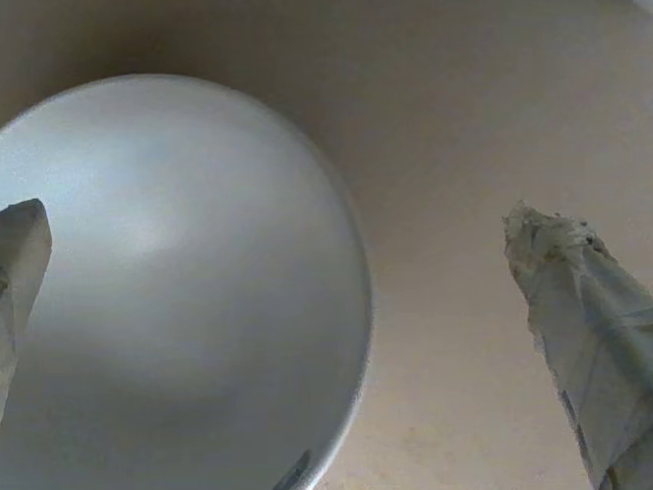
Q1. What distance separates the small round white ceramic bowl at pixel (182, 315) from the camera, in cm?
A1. 18.9 cm.

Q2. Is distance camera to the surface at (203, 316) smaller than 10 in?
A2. Yes.

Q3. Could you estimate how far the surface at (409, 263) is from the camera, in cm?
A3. 20.7 cm.

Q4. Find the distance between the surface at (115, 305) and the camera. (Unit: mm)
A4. 189 mm.

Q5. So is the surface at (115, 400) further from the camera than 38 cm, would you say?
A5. No.

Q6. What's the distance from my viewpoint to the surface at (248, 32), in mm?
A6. 236 mm.

